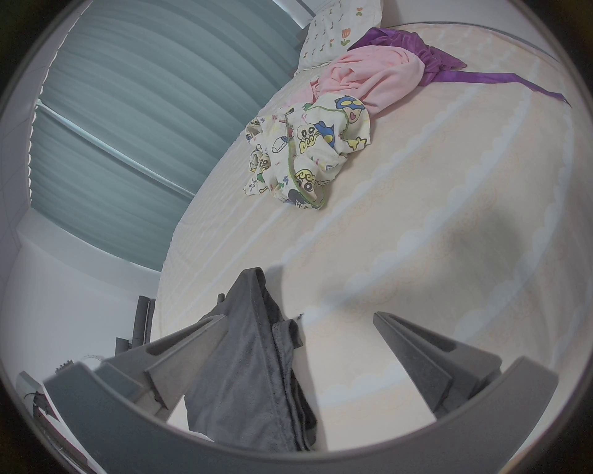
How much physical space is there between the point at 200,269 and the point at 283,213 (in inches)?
12.40

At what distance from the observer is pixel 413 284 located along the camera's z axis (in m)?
0.101

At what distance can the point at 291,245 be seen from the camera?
0.200 m

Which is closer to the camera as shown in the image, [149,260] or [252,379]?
[252,379]

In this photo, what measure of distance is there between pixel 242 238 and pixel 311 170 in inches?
7.44

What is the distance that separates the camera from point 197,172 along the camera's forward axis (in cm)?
131.6

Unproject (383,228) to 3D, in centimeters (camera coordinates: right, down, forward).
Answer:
(7.8, -0.8, 13.3)

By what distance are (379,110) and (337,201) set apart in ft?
0.494

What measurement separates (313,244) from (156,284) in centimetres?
275.3

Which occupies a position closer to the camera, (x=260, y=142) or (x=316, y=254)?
(x=316, y=254)

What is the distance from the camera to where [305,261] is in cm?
17.6

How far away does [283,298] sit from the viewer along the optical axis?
0.579 feet

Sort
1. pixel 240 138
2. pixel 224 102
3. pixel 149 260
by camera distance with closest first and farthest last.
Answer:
pixel 240 138 → pixel 224 102 → pixel 149 260

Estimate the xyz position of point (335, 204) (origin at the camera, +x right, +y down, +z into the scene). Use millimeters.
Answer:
(45, -38, 179)

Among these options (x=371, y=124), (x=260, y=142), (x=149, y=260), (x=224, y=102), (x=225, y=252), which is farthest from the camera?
(x=149, y=260)

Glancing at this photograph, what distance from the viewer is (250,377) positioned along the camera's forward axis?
13.0 cm

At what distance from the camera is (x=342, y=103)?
0.160 metres

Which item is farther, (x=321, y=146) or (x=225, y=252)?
(x=225, y=252)

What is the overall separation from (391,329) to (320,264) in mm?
99

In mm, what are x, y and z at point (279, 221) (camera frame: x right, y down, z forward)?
(-24, -24, 234)

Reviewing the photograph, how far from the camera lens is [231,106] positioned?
1.021m

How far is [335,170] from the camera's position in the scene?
185mm

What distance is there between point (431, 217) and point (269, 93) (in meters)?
1.523
